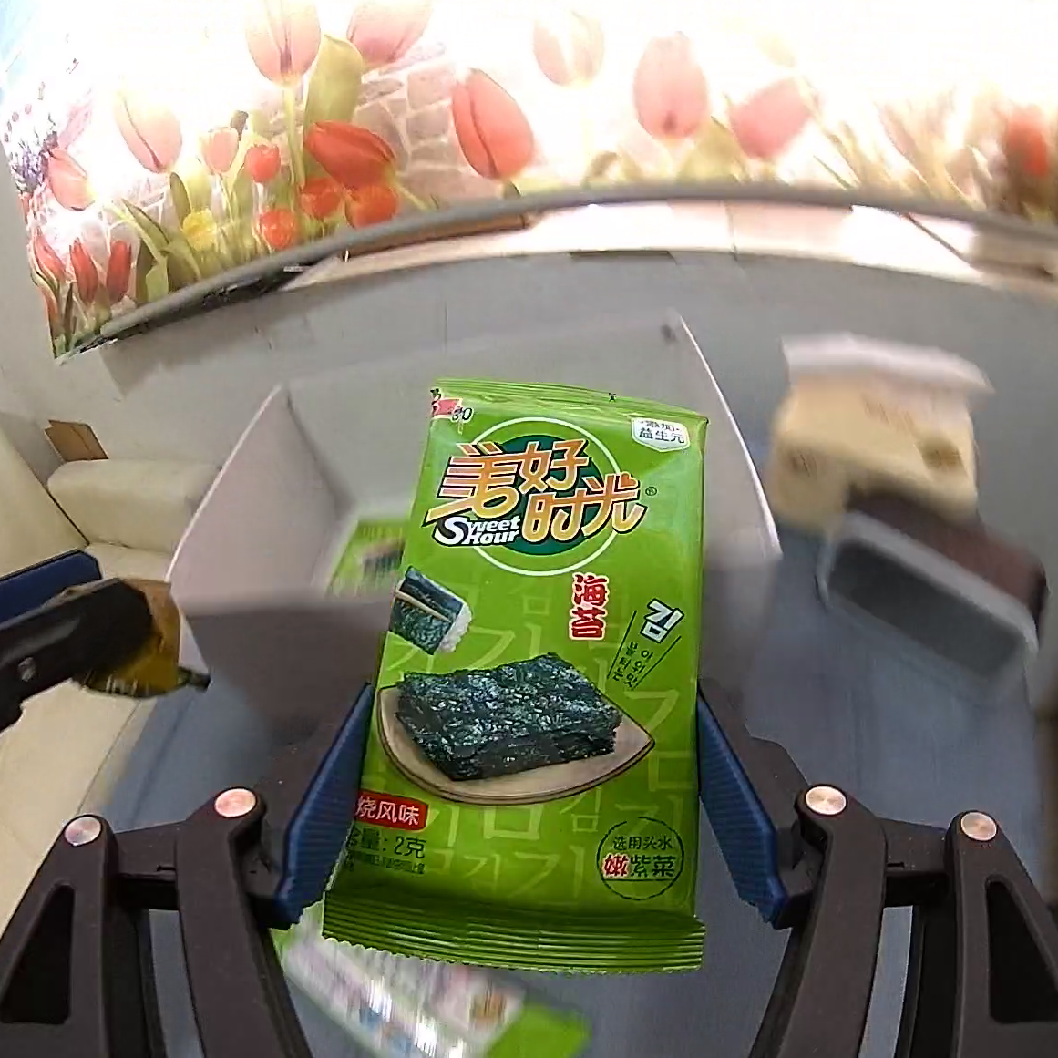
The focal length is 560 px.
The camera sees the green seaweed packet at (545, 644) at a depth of 113mm.
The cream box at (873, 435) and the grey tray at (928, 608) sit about 106mm from each other.
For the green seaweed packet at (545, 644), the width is 65mm.
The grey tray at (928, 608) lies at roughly 240mm from the camera.
